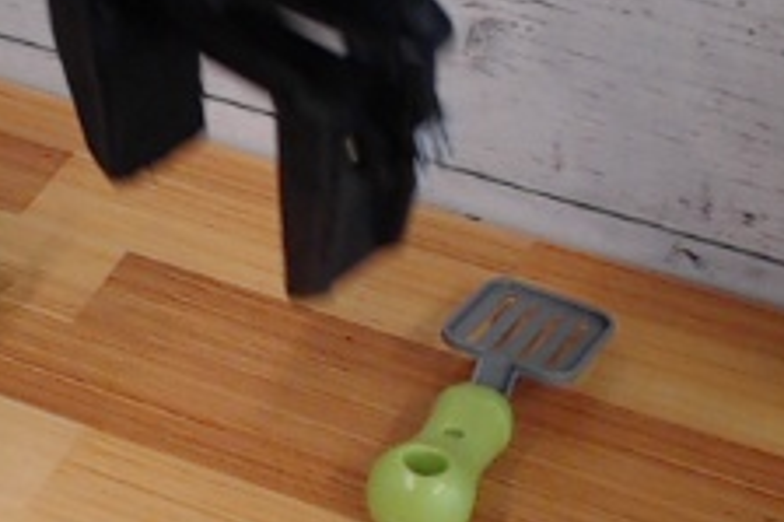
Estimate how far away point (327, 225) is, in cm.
39.4
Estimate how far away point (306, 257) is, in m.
0.406
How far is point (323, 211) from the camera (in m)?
0.391
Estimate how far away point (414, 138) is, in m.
0.375
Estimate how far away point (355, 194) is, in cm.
38.8
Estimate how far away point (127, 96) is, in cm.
43.4
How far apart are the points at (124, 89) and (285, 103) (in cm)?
6.0
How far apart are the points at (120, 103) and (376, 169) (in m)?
0.068
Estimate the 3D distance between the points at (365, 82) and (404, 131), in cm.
1.1
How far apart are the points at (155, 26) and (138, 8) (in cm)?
0.5
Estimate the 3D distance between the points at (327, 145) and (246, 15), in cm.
3.8
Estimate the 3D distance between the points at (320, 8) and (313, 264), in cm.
5.4
